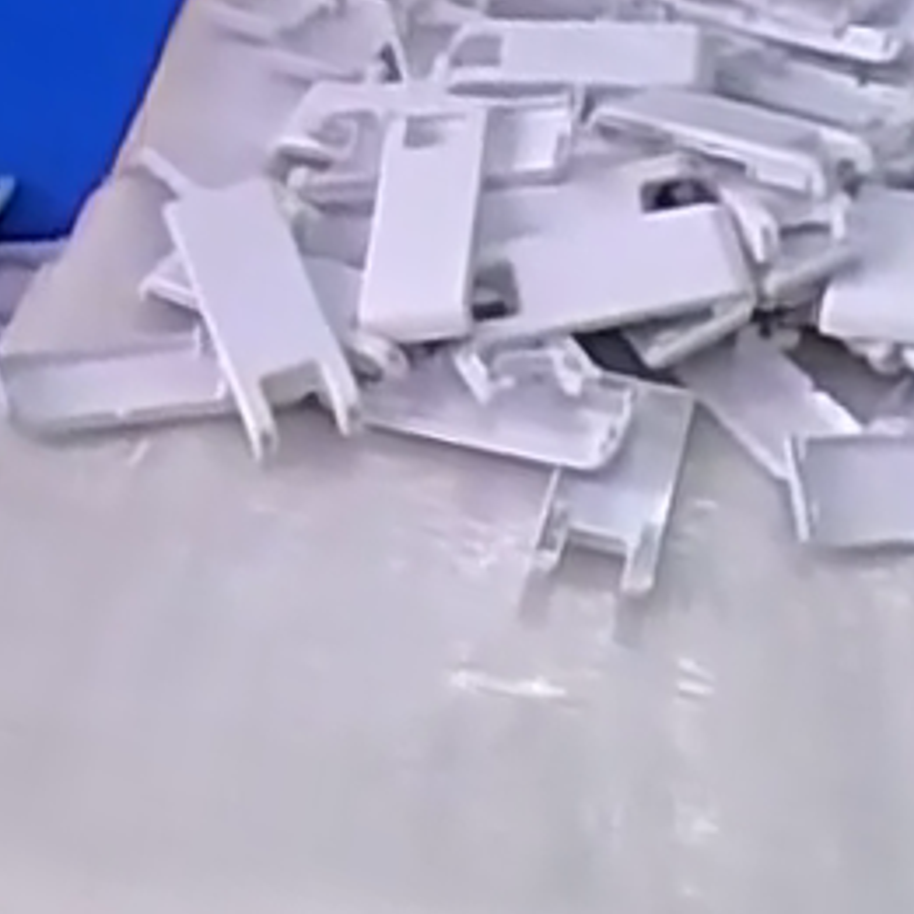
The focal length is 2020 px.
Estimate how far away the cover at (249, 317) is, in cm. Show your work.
Endpoints: (238, 181), (342, 433)
Physical span ≈ 9.1 cm
Span in the image = √((342 − 238)² + (433 − 181)²) = 273 px
Depth = focal length × physical span ÷ span in the image = 2020 × 9.1 ÷ 273 = 67.3 cm
